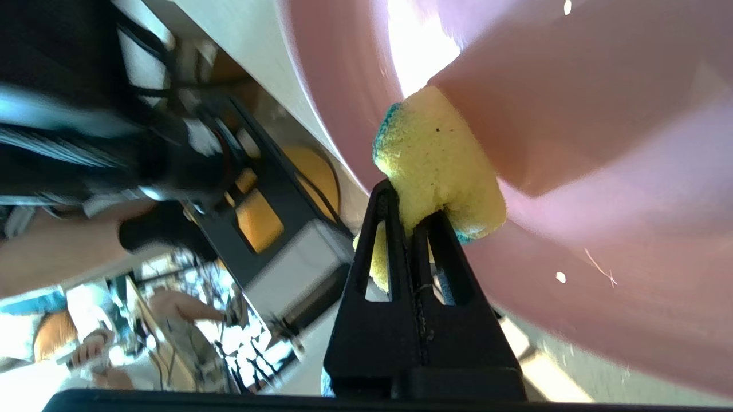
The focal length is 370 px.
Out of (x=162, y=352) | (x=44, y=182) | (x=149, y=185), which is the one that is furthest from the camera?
(x=162, y=352)

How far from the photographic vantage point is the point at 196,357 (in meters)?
1.489

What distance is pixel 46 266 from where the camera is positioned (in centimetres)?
75.0

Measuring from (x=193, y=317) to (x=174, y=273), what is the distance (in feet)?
1.095

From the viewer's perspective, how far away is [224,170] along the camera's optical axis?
1.369 feet

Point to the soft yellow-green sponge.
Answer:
(438,165)

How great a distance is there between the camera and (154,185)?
36.1 centimetres

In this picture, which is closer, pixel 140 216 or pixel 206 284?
pixel 140 216

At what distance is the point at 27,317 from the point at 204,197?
2.780 meters

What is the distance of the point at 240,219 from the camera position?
1.419ft

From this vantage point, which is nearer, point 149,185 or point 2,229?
point 149,185

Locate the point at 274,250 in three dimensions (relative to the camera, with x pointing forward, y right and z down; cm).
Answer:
(41.5, -10.6, 4.8)

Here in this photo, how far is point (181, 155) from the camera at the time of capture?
37.7 centimetres

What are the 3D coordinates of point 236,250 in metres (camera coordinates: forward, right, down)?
(0.432, -0.155, 0.050)

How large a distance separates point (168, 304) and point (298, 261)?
1.546 metres

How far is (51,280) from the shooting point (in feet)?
2.479

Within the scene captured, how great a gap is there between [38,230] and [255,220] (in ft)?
2.214

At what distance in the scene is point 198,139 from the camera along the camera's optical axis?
0.393m
